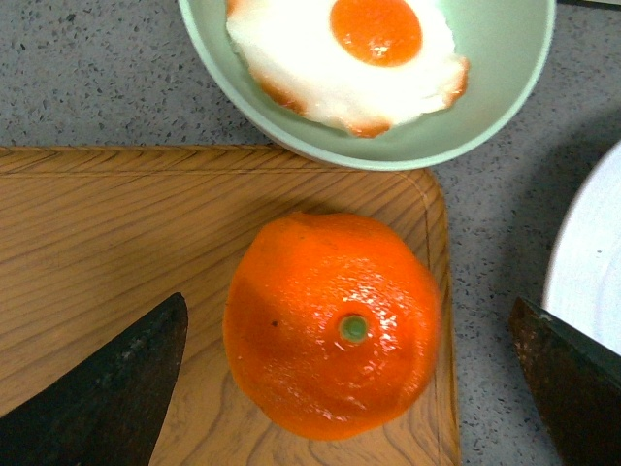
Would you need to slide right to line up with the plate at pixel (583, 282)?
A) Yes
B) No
A)
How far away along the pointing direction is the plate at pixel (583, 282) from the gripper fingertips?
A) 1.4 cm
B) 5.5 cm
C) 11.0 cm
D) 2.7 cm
B)
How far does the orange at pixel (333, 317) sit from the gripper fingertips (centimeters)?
0.7 cm
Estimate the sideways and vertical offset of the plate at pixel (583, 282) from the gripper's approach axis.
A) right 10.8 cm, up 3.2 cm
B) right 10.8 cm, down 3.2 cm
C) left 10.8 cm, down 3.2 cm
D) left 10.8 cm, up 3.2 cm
B)
